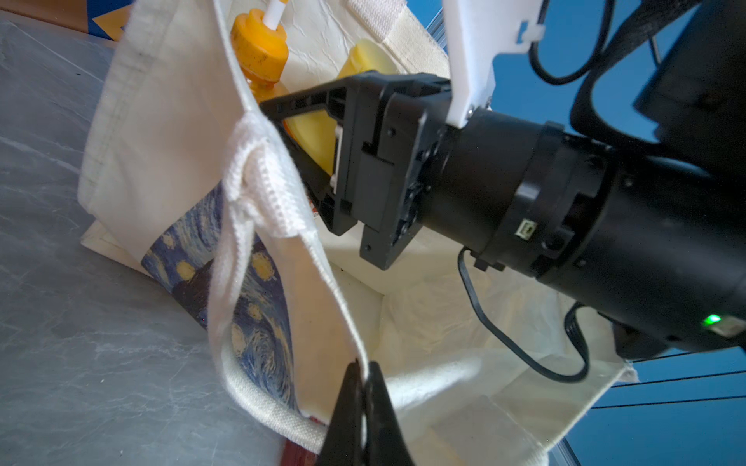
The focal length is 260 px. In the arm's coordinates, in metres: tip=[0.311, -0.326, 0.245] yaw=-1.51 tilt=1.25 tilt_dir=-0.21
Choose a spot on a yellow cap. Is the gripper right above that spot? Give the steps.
Yellow cap: pixel (260, 44)
Going straight down, the gripper lands at: (203, 424)
Gap right in the image ~ -0.081 m, after correcting for the viewing angle (in raw pixels, the point is right of the landing spot)
Gap up in the image ~ 0.164 m
Image right, in the arm's axes = (cos(yaw), sin(yaw)) = (cos(-1.51), sin(-1.51)) = (0.061, -0.998)
Image up, in the arm's axes = (-sin(yaw), cos(yaw)) = (0.998, 0.061)
Move = gap right * image right + gap up * image up = -0.081 * (0.061, -0.998) + 0.164 * (0.998, 0.061) = (0.159, 0.091) m
Goal = tip + move = (0.311, -0.326) + (0.159, 0.091) = (0.470, -0.235) m
Length of the move = sqrt(0.159**2 + 0.091**2) = 0.183 m
Lined up (within 0.02 m)? 0.183 >= 0.02, so no
